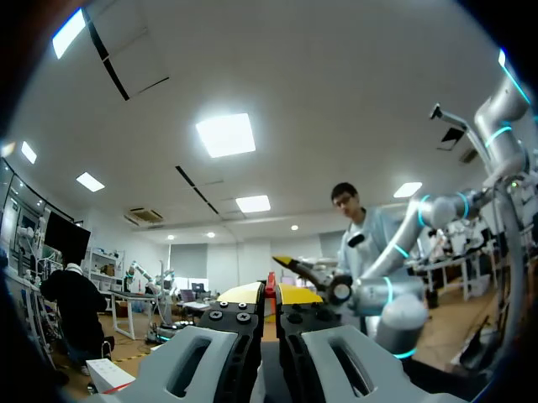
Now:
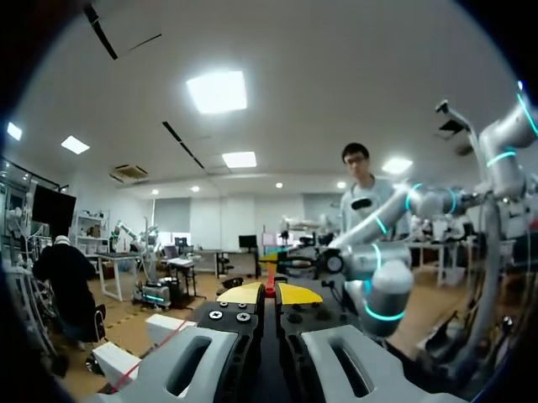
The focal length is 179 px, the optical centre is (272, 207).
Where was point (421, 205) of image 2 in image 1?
[433, 214]
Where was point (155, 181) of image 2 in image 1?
[170, 226]
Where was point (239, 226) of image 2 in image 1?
[256, 271]
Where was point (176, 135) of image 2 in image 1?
[189, 180]
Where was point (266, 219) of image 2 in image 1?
hidden
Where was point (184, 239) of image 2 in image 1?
[201, 285]
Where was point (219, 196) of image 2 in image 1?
[235, 241]
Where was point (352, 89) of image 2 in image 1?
[353, 119]
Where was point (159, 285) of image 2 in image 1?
[174, 328]
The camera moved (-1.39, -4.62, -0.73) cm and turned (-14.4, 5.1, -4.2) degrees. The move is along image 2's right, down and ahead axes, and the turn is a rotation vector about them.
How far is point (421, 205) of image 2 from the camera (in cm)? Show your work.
Same point in image 1: (433, 214)
Lens distortion: too large to triangulate
Depth by eye ≈ 47.1 cm
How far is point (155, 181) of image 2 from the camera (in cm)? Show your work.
Same point in image 1: (170, 226)
Lens distortion: too large to triangulate
Depth by eye ≈ 386.8 cm
